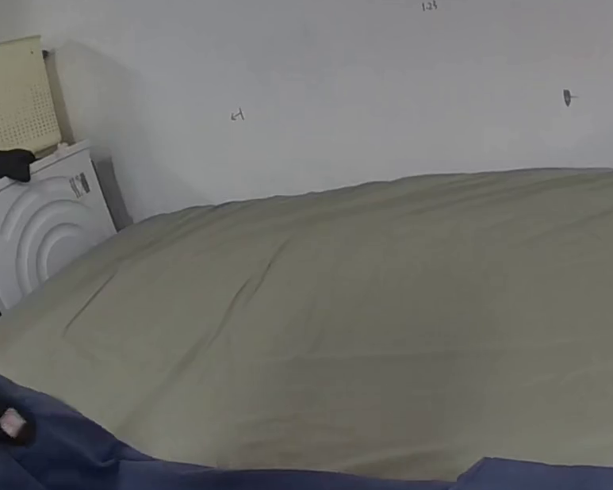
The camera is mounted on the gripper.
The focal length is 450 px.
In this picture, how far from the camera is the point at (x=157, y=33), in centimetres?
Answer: Around 142.3 centimetres.
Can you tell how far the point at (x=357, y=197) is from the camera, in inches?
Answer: Around 43.7 inches.
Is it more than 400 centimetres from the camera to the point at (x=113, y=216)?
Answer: Nope.
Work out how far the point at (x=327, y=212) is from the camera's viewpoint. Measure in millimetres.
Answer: Around 1049 millimetres.
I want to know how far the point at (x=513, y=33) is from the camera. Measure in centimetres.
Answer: Around 101.4 centimetres.
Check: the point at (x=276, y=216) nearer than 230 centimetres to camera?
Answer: Yep.
